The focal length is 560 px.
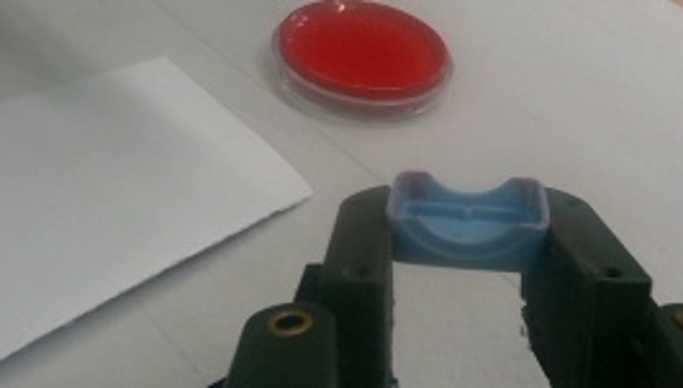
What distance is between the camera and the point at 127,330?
157 mm

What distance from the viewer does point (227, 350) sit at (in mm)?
155

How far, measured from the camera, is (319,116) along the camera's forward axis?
231mm

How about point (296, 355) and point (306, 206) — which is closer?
point (296, 355)

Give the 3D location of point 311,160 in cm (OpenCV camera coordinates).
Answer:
(-1.0, -1.2, 21.2)

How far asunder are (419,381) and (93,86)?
167 millimetres

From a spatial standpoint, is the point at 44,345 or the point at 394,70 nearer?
the point at 44,345

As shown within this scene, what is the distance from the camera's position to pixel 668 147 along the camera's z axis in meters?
0.242

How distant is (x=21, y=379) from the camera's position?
0.145 metres

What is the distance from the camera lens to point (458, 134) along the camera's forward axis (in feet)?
0.763

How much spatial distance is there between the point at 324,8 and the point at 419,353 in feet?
0.558

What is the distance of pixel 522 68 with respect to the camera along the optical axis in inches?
10.89

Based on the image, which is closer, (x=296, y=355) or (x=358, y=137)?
(x=296, y=355)

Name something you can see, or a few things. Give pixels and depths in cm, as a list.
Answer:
- blue cap (466,219): 7.9 cm

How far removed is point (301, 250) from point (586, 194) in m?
0.117

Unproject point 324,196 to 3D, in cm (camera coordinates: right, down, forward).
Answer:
(-0.5, 0.1, 19.9)

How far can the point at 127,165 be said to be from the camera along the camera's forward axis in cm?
19.8
